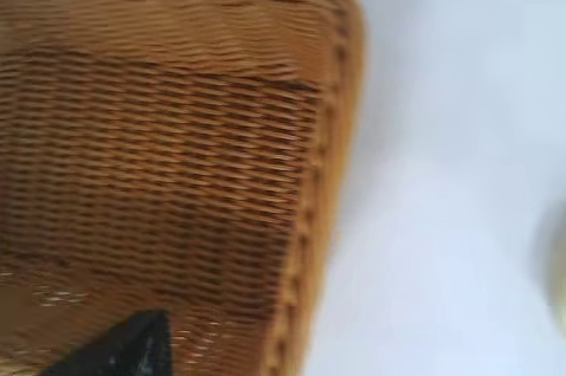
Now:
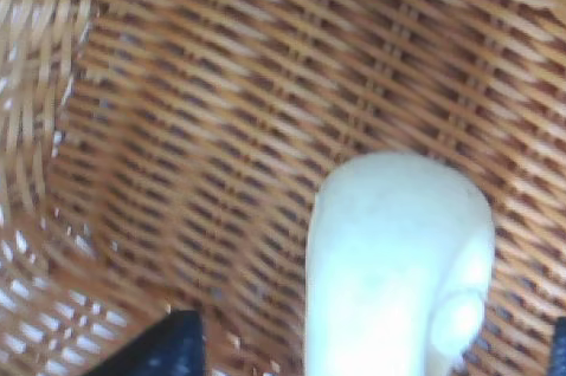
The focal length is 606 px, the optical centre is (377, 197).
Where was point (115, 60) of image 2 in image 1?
out of view
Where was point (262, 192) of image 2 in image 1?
[62, 184]
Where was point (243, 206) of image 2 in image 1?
[56, 195]
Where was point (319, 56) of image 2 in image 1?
[68, 114]
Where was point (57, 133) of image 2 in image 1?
out of view
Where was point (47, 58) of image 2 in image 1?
out of view
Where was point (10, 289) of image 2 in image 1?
out of view
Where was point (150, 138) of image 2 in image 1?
[12, 179]
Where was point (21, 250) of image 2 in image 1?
out of view
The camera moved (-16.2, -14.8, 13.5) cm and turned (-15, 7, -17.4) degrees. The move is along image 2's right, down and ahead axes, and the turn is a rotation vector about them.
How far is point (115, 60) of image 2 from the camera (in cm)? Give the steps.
Match in image 1: out of view, so can't triangulate
Depth ~ 16.4 cm
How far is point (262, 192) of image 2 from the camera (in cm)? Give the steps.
Match in image 1: (62, 184)
Lens distortion: small
Without the rotation = (62, 184) rotated by (15, -7, 17.4) degrees = (-16, -107)
Parallax in y = -107 - 192 = -299 px
Pixels from centre = -107 - 197 = -304 px
Depth = (focal length * move down - pixels from centre * move ahead) / parallax = (606 * (-14.8) - (-304) * 13.5) / (-299) = (-8968.8 - (-4104)) / (-299) = -4864.8 / (-299) = 16.3 cm
